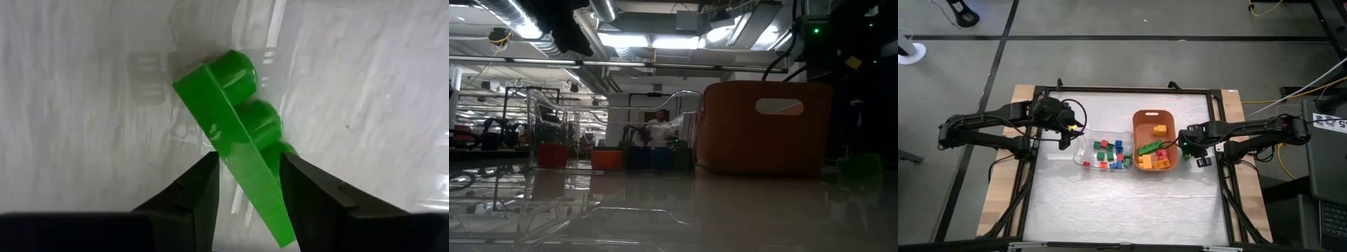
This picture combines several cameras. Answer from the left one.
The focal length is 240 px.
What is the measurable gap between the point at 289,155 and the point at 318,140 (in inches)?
3.09

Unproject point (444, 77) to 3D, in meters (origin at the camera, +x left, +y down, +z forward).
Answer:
(-0.148, -0.033, 0.158)

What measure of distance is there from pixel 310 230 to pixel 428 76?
15.2cm

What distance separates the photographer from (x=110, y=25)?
0.425 ft

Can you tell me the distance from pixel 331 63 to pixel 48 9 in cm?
16.4

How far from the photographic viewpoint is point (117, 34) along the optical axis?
5.17 inches

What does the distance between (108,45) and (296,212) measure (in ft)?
0.421

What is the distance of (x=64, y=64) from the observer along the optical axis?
0.135m

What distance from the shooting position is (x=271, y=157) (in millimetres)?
139

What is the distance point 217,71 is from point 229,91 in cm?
1.2

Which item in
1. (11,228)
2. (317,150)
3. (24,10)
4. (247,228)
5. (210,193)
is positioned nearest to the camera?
(11,228)

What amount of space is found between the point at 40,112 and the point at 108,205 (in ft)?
0.257

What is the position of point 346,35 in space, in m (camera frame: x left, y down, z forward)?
(-0.074, -0.055, 0.142)

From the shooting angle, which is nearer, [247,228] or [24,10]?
[24,10]

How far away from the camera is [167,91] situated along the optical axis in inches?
5.74

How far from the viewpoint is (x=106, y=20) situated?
0.421 feet

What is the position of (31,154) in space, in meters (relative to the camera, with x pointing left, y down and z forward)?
(0.126, 0.018, 0.153)

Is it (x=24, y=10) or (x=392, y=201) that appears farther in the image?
(x=392, y=201)

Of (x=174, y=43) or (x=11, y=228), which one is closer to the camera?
(x=11, y=228)

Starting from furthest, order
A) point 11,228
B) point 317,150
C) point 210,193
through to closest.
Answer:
point 317,150 → point 210,193 → point 11,228

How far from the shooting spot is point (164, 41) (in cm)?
13.5

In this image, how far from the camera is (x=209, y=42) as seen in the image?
13.7 centimetres

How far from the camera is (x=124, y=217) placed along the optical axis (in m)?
0.034
